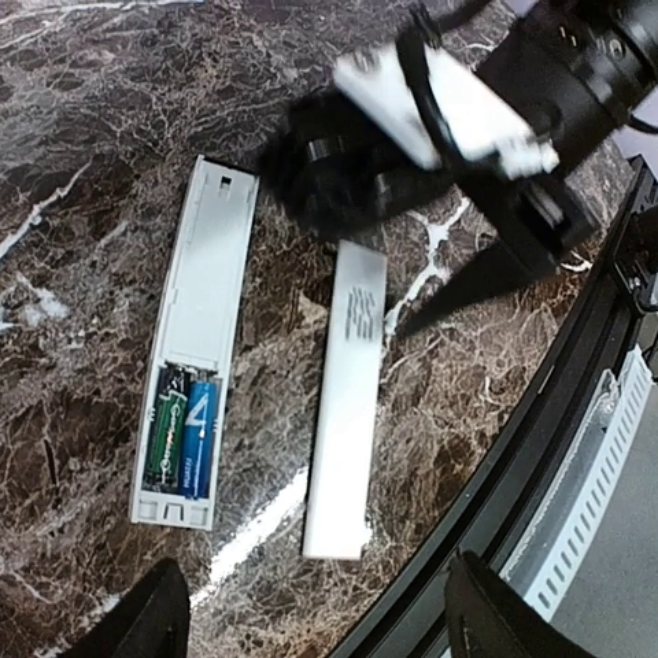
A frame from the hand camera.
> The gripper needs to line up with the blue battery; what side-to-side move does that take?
Left by 42mm.
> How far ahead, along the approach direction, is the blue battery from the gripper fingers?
70mm.
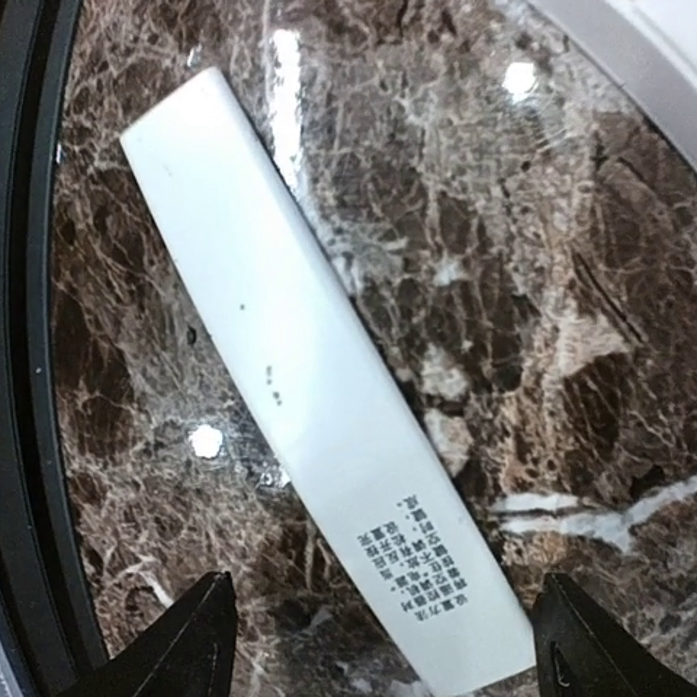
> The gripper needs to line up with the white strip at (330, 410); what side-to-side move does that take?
Left by 11mm.
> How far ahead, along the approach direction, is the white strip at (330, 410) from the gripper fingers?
19mm.
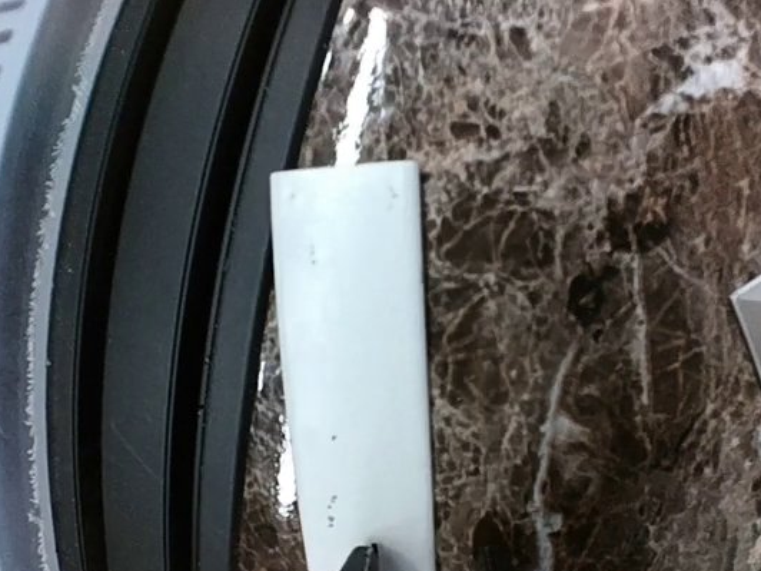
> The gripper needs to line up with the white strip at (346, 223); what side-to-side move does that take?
Left by 14mm.
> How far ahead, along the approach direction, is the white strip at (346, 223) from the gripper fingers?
20mm.
